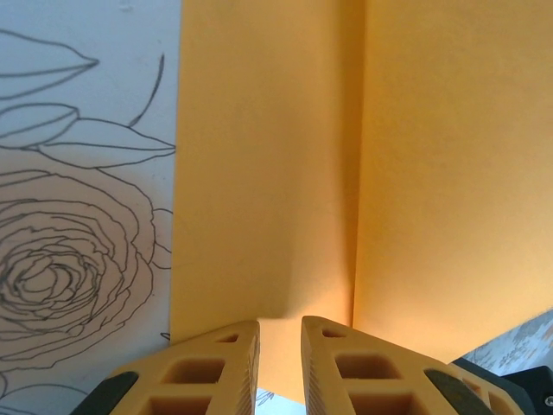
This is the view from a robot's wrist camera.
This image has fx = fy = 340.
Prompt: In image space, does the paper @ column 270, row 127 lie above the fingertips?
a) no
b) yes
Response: b) yes

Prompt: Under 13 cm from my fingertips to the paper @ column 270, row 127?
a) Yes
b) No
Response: a) Yes

